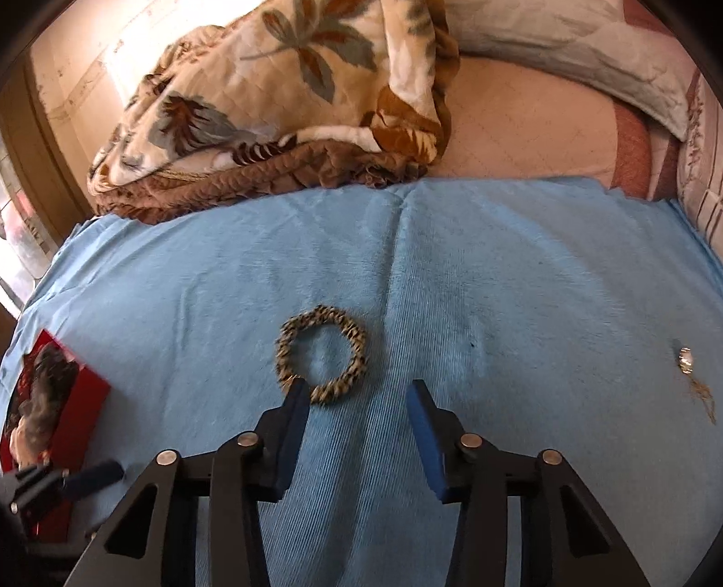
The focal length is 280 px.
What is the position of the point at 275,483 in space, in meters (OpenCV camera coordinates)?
(-0.023, 0.051, 0.060)

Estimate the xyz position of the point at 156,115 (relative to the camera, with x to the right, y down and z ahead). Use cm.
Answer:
(-26.6, -24.3, 23.9)

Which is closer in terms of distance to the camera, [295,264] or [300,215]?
[295,264]

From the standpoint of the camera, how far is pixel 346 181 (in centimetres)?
30.8

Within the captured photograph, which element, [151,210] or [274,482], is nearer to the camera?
[274,482]

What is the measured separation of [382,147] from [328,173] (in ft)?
0.230

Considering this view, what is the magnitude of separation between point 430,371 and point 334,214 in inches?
7.05

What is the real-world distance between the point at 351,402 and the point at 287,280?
0.359 ft

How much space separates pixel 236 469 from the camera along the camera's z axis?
2.32 inches

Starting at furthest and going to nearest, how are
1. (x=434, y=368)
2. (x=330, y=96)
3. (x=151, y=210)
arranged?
(x=151, y=210) → (x=330, y=96) → (x=434, y=368)

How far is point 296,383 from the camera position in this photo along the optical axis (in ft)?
0.361

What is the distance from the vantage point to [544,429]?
10.7cm

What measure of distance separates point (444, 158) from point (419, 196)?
79 mm

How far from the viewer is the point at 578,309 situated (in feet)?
0.483

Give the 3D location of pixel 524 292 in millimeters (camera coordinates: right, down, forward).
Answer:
(109, -2, 166)

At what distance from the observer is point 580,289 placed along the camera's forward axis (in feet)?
0.515

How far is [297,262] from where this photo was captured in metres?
0.222

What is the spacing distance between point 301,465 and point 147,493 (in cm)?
8.8

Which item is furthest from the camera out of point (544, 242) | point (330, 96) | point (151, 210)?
point (151, 210)

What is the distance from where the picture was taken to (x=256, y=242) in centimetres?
25.3

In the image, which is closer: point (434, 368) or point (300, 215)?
point (434, 368)

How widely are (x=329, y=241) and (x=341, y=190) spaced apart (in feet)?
0.309

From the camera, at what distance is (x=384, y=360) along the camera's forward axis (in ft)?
0.501
